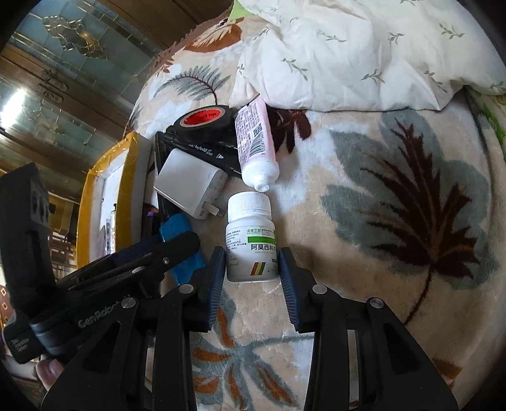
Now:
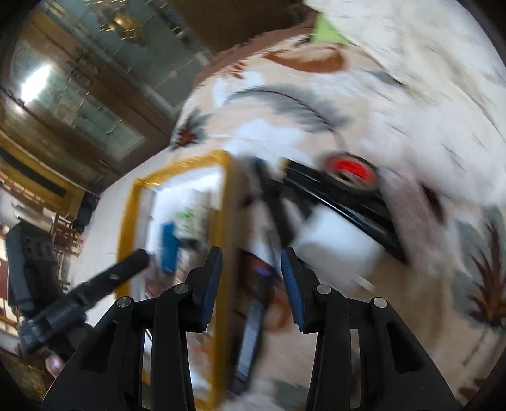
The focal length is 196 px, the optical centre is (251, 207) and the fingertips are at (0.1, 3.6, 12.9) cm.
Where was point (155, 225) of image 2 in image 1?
[104, 204]
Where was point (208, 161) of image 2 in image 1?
[126, 142]
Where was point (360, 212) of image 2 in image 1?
[208, 147]
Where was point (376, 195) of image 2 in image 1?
[230, 130]
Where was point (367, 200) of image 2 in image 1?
[225, 137]
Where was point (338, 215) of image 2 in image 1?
[186, 154]
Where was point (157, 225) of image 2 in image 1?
[106, 203]
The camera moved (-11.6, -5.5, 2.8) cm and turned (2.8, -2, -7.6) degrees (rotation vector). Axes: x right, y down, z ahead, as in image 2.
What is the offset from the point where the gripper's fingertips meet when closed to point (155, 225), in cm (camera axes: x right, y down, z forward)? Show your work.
Match in image 1: (104, 204)
Lens distortion: too large to triangulate
Depth ≈ 27.8 cm
Right of the camera ≈ -14.9 cm
Down from the camera ≈ 2.9 cm
Offset = (right, down, depth) − fingertips = (-14.9, 2.9, 27.8) − (0.1, 3.6, 12.9) = (-15.0, -0.7, 14.9) cm
Between the fingers? no
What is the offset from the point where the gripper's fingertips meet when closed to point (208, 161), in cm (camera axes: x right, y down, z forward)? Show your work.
Match in image 1: (126, 142)
Lens distortion: too large to triangulate
Depth ≈ 22.0 cm
Right of the camera ≈ -4.9 cm
Down from the camera ≈ -5.4 cm
Offset = (right, down, depth) − fingertips = (-4.9, -5.4, 22.0) − (0.1, 3.6, 12.9) = (-5.0, -9.0, 9.1) cm
Between the fingers? no
